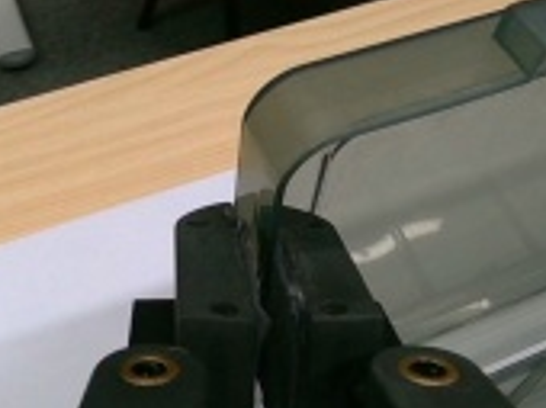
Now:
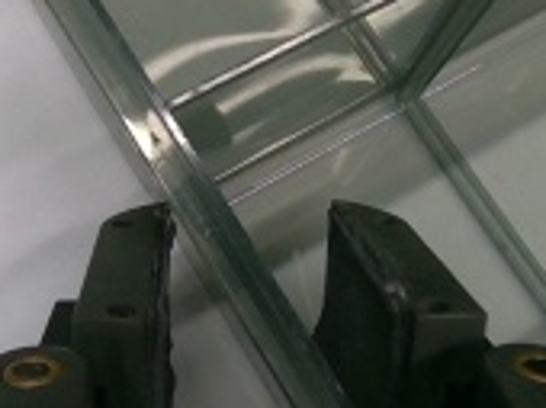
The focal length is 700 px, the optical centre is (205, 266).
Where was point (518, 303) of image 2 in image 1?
out of view
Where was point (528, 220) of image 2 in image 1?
out of view
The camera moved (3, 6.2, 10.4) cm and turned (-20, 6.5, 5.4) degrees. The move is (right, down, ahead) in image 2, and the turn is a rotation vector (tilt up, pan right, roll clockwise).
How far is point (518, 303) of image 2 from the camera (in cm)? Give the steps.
In image 1: out of view, so can't triangulate
Depth ≈ 11.5 cm
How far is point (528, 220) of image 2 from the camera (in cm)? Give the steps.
In image 1: out of view, so can't triangulate
Depth ≈ 11.9 cm
